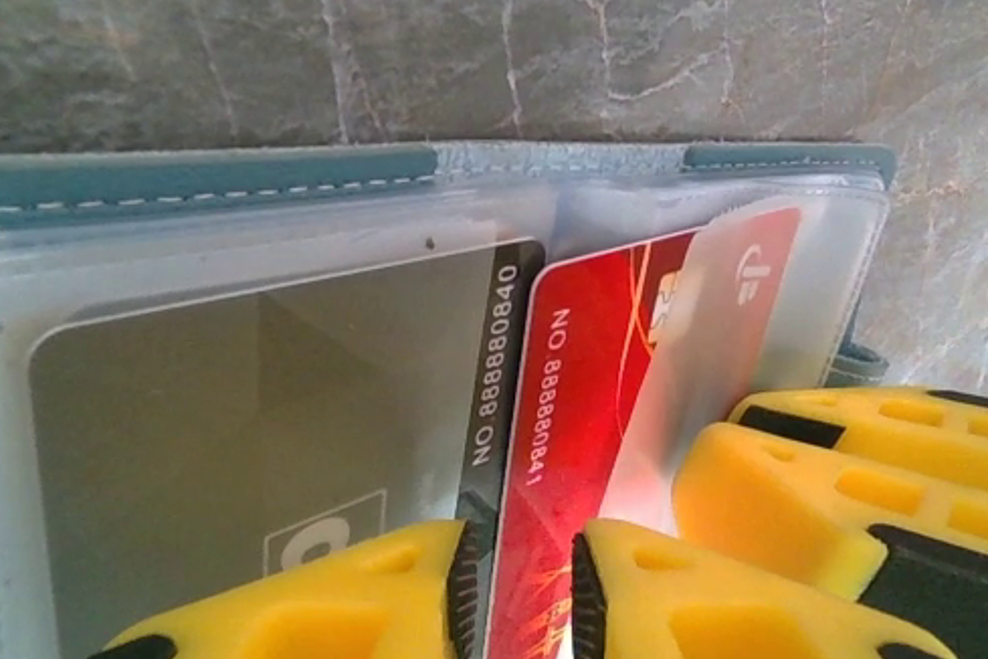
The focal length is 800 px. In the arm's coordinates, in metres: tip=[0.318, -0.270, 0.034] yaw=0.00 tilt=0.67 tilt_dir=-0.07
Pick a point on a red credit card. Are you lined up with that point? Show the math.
Red credit card: at (601, 318)
Going straight down, the gripper lands at: (466, 498)
Offset right in the image: about 0.022 m
Offset up in the image: about 0.019 m
Image right, in the arm's axes = (cos(yaw), sin(yaw)) = (cos(0.00), sin(0.00)) = (1.000, 0.000)
Image up, in the arm's axes = (-sin(yaw), cos(yaw)) = (0.000, 1.000)
Move = offset right * image right + offset up * image up = 0.022 * (1.000, 0.000) + 0.019 * (0.000, 1.000) = (0.022, 0.019) m
Target = tip + move = (0.318, -0.270) + (0.022, 0.019) = (0.340, -0.251) m
Distance to move = sqrt(0.022^2 + 0.019^2) = 0.029 m
Lined up (within 0.02 m)? 0.029 >= 0.02, so no
